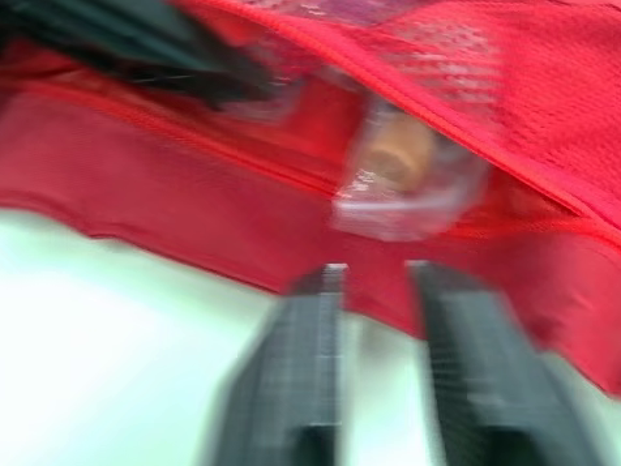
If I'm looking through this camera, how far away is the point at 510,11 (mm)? It's roughly 168 millimetres from the lens.
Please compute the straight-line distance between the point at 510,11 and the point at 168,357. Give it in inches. Looks like 5.9 inches.
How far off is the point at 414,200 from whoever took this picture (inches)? 5.2 inches, roughly.
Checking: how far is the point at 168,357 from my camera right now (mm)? Estimated at 125 millimetres.
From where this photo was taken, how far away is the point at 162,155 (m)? Around 0.140 metres.
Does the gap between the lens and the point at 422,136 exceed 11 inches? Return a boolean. false
